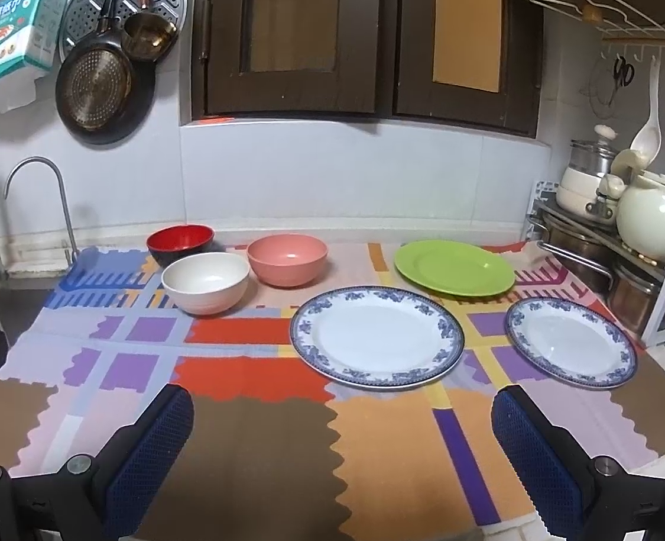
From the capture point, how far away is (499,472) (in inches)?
10.32

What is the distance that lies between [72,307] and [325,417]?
17.42 inches

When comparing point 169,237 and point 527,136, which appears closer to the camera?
point 169,237

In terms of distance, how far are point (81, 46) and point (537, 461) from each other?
776 millimetres

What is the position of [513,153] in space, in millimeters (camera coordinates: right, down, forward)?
(372, -244, 661)

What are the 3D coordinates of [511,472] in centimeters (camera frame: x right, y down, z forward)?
(15.8, 17.9, 25.9)

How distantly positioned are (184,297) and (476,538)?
0.410 meters

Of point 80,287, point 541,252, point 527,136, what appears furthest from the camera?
point 527,136

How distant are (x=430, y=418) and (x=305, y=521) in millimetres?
160

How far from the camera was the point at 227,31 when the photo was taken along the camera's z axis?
0.558 m

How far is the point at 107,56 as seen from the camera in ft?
1.508

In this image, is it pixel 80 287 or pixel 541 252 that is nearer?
pixel 80 287

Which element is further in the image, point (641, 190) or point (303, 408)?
point (641, 190)

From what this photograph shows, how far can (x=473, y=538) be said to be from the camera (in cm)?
21.0

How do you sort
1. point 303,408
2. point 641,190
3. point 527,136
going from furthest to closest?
point 527,136 > point 641,190 > point 303,408

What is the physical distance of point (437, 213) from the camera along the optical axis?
70.8cm

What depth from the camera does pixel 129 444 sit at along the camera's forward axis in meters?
0.072

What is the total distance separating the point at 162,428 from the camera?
85 millimetres

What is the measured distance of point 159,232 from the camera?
0.595 m

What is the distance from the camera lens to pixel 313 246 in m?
0.599

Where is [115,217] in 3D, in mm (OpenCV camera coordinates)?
(-438, -108, 638)

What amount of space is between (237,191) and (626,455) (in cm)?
71.1

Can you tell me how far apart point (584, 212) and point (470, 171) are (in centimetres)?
24.3
